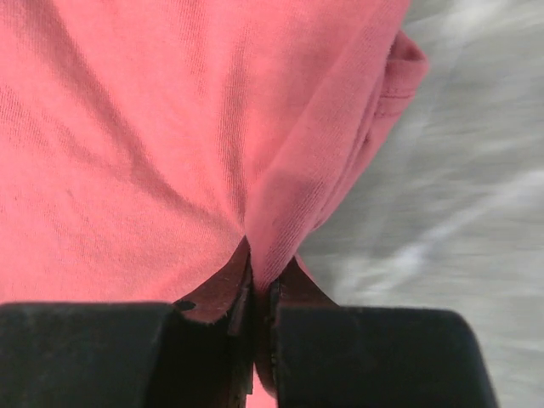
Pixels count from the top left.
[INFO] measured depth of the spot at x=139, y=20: 126 mm
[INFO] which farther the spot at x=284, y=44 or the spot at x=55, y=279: The spot at x=55, y=279
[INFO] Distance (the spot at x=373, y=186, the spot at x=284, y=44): 79 mm
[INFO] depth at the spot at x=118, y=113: 138 mm
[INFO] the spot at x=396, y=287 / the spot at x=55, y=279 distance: 177 mm
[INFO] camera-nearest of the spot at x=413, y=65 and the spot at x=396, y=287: The spot at x=413, y=65
